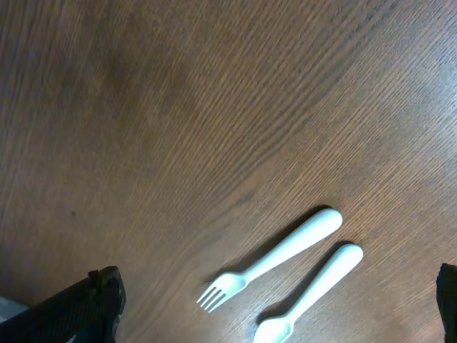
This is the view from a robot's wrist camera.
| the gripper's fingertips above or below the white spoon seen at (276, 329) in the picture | Above |
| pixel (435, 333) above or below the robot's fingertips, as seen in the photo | Below |
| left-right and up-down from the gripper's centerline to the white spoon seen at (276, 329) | Right by 0.3 centimetres and down by 20.1 centimetres |
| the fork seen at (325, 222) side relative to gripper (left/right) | Right |
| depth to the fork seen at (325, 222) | 24.5 centimetres |
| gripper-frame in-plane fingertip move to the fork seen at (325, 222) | Right by 4.1 centimetres and down by 6.8 centimetres |
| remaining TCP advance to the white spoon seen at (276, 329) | 14.2 centimetres |
